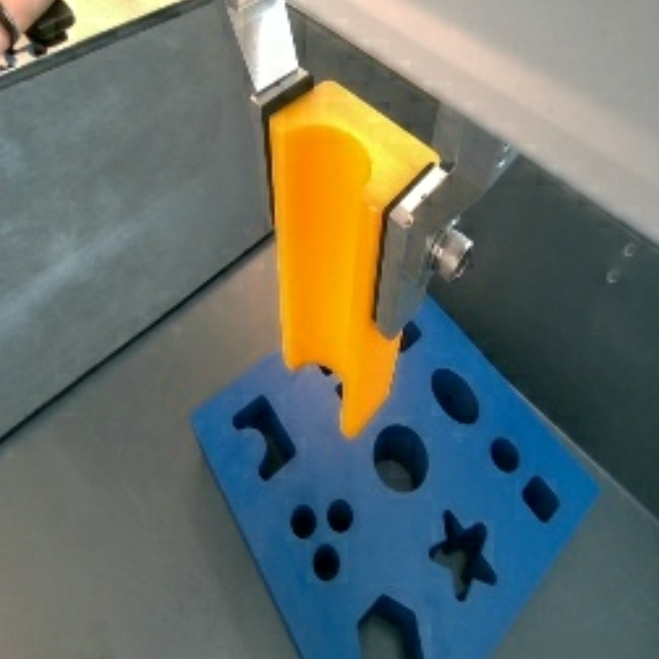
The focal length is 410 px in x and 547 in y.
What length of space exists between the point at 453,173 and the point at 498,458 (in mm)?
281

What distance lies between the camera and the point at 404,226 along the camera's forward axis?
10.4 cm

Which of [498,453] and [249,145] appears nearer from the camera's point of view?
[498,453]

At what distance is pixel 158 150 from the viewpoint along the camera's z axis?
0.429 meters

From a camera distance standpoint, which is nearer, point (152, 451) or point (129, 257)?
point (152, 451)

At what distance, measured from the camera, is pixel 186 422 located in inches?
14.78

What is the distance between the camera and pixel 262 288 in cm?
45.5

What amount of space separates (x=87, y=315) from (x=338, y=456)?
0.267 metres

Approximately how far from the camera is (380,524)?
291 millimetres

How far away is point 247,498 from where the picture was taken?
295 mm

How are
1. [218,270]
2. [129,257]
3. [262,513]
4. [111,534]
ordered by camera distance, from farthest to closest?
[218,270] → [129,257] → [111,534] → [262,513]

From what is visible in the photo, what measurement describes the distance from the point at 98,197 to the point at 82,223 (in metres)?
0.025

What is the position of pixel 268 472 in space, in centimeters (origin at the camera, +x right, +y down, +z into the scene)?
(-5.2, 9.0, 34.0)

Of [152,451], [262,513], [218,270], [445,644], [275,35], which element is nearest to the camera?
[275,35]

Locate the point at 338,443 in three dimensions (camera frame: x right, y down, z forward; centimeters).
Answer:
(0.7, 6.7, 32.0)

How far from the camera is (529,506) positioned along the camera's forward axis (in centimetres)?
33.4

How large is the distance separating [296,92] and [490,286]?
319 mm

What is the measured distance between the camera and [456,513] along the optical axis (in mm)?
297

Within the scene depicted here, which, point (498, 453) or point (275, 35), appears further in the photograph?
point (498, 453)

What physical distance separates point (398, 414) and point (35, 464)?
0.318 meters

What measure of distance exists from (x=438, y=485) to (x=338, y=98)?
0.238 m

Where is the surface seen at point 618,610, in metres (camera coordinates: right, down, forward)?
(0.224, 0.164, 0.319)

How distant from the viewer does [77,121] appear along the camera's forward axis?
0.391 metres
